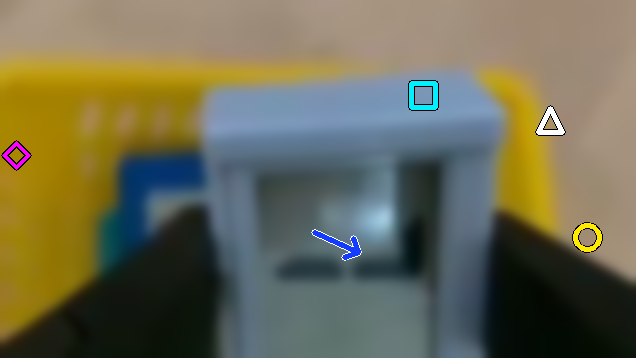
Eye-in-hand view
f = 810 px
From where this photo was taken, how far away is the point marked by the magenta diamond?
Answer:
0.141 meters
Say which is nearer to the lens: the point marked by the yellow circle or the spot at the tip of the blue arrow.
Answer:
the spot at the tip of the blue arrow
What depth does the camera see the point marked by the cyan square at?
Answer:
0.097 meters
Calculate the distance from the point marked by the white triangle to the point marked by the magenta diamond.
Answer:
0.153 meters
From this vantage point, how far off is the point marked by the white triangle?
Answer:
0.235 meters
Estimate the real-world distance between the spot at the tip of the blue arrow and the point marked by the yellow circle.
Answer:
0.148 meters
